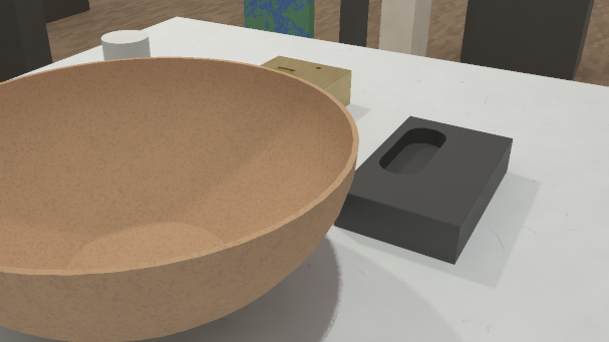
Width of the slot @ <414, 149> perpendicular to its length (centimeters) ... 3.2
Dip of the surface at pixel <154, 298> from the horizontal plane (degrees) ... 75
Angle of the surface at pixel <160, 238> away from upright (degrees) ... 90
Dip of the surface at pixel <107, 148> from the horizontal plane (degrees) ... 46
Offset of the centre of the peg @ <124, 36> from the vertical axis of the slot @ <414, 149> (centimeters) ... 23.7
